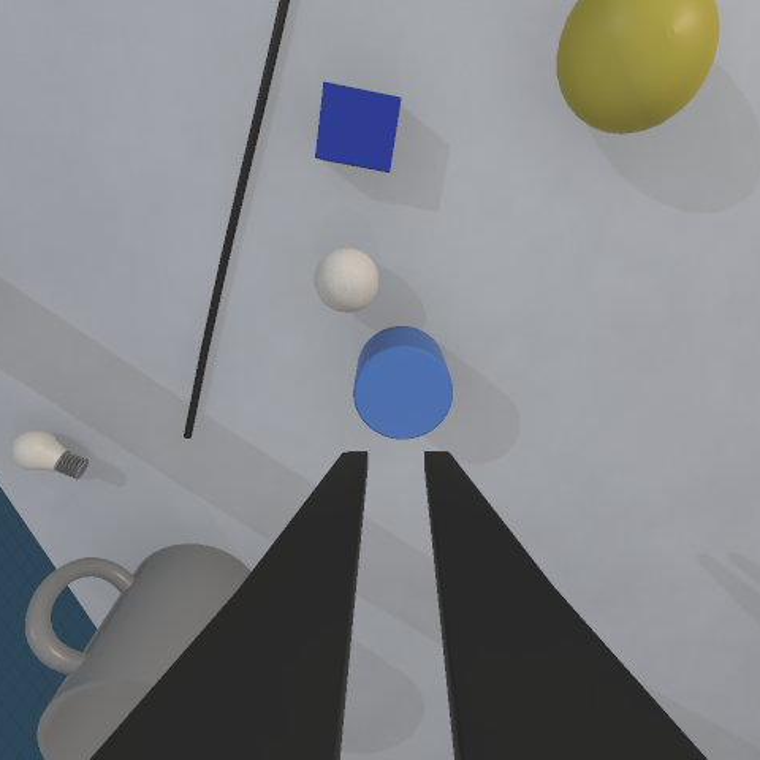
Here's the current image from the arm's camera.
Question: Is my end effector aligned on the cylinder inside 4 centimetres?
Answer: Yes.

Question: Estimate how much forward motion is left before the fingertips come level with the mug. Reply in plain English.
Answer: About 9.6 centimetres.

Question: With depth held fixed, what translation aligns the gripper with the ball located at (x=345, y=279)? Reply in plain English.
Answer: Translate 2.2 centimetres to the left and 2.0 centimetres up.

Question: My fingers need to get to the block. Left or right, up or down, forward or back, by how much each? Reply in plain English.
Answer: It's 1.6 centimetres to the left, 8.3 centimetres up and 14.4 centimetres forward.

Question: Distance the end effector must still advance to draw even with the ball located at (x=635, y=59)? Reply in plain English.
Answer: The ball located at (x=635, y=59) is 11.0 centimetres ahead.

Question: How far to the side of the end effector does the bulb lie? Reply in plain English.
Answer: Probably 18.3 centimetres to the left.

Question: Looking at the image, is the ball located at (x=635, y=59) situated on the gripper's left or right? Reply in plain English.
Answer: The answer is right.

